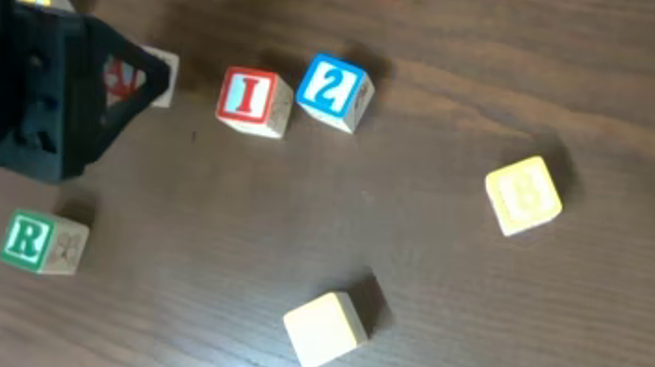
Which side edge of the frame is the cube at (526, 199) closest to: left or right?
right

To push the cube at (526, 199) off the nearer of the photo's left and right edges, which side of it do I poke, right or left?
left

